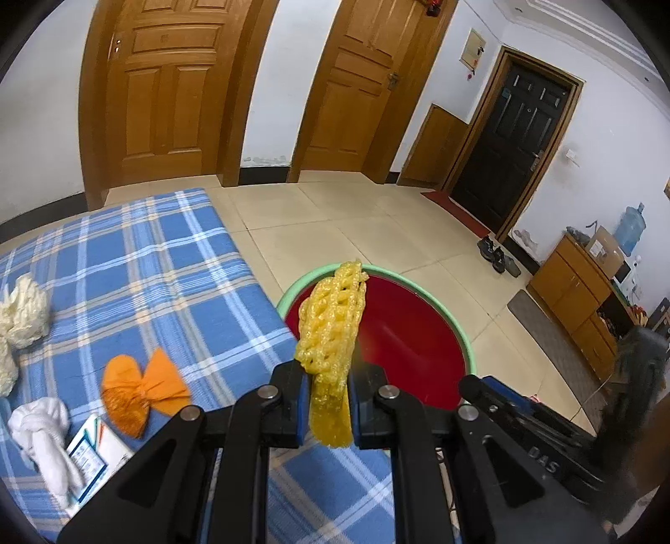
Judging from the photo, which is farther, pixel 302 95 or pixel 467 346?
pixel 302 95

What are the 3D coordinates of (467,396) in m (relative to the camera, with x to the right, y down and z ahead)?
(0.098, 0.087, 0.154)

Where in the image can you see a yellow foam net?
(331, 327)

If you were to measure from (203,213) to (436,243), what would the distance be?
1651mm

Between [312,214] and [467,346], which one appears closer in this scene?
[467,346]

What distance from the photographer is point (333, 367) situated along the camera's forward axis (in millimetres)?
94

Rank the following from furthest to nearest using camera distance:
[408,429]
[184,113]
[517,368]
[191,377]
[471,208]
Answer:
[471,208] → [184,113] → [517,368] → [191,377] → [408,429]

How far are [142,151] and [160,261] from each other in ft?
4.971

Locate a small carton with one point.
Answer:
[94, 454]

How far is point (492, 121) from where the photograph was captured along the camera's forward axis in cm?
198.7

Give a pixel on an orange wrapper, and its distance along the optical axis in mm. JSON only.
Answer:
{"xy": [140, 387], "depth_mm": 127}

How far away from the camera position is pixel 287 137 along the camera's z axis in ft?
4.678

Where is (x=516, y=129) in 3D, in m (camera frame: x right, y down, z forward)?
(1.900, -1.516, 1.809)

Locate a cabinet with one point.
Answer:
(582, 301)

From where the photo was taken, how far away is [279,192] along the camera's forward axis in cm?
155.4

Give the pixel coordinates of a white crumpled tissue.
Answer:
[42,431]

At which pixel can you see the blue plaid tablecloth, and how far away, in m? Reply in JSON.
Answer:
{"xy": [138, 272], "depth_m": 0.206}

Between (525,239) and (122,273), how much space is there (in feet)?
9.057

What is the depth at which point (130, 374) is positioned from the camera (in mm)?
128

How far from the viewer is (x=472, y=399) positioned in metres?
0.149

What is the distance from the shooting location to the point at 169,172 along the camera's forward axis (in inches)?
51.54

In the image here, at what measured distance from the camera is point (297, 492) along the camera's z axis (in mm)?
125
